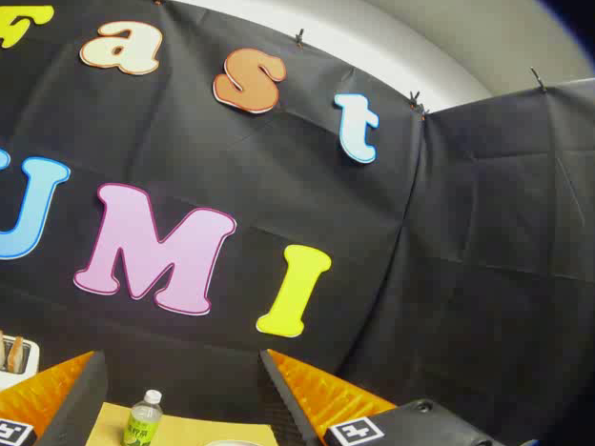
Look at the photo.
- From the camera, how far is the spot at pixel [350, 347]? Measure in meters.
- About 0.945m.
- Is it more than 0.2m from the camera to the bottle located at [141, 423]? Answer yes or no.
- Yes.
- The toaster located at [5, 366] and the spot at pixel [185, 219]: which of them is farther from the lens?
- The spot at pixel [185, 219].
